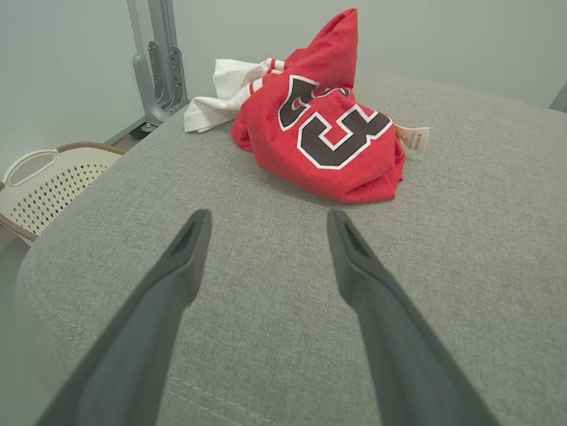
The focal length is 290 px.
Of the two, the jersey at x=319, y=148 and the point at x=374, y=340, the one nearest the camera is the point at x=374, y=340.
Depth-wise, of the point at x=448, y=187 and the point at x=471, y=284, the nearer is the point at x=471, y=284.
The estimated depth of the point at x=284, y=180 from the camera is 23.0 centimetres.
The point at x=252, y=103 sits 20.0 centimetres from the camera.
From where the picture was taken, the point at x=417, y=351 is about 6.2 centimetres away.
The distance of the jersey at x=319, y=148 from the point at x=448, y=187 is about 11.4 centimetres.
From the viewpoint of this photo, the point at x=156, y=324 is 6.4 centimetres away.
